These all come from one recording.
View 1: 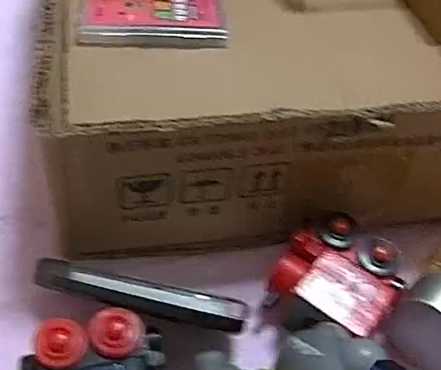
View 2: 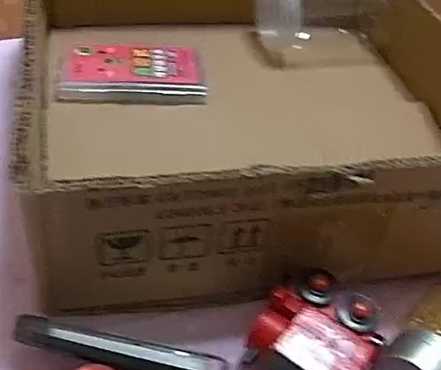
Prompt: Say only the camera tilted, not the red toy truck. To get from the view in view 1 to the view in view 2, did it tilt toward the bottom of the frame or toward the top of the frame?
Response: Toward the top of the frame.

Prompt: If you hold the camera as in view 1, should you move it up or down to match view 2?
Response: Up.

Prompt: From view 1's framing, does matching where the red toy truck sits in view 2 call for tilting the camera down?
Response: No.

